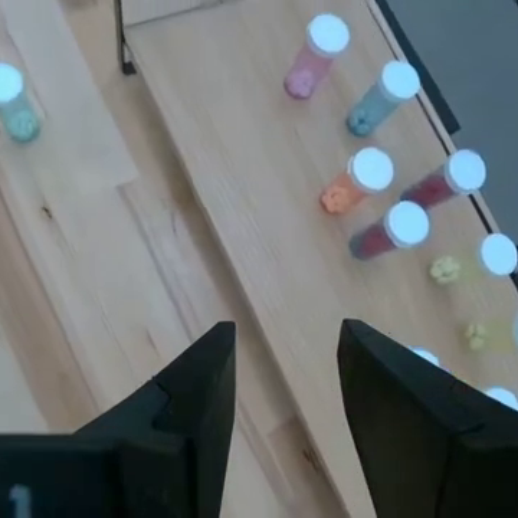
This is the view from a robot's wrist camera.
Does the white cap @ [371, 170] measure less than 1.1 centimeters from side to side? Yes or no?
No.

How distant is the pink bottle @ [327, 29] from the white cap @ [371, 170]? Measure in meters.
0.095 meters.

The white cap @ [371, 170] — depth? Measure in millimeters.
280 millimeters.

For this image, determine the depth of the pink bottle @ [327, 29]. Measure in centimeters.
29.1 centimeters.

